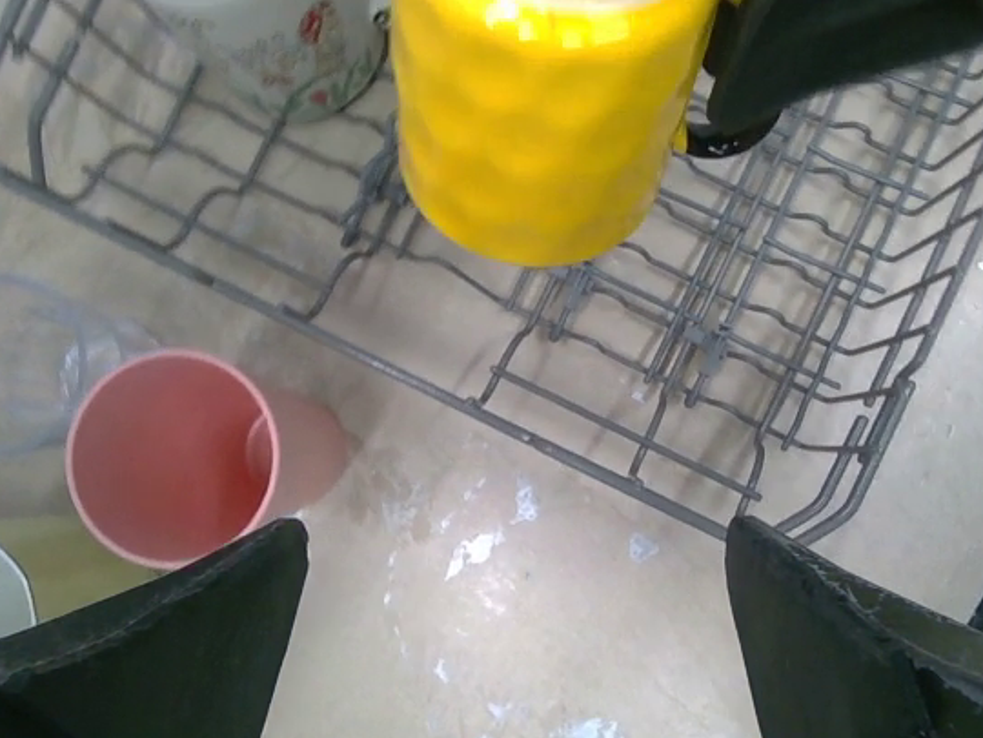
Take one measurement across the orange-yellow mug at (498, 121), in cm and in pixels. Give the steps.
Real size ≈ 8.0 cm
Edges: (399, 121), (683, 121)
Size in the image = 683 - 399 = 284 px
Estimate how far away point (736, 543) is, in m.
0.142
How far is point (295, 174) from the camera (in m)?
0.411
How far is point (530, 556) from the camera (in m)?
0.404
